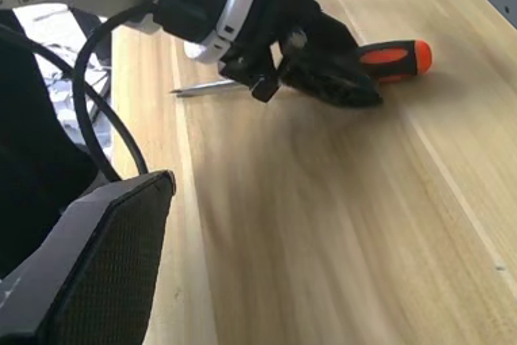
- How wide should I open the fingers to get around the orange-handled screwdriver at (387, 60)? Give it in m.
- 0.025 m.
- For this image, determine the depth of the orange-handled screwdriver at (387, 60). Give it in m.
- 0.344 m.
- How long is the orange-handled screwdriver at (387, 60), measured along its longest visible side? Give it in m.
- 0.046 m.
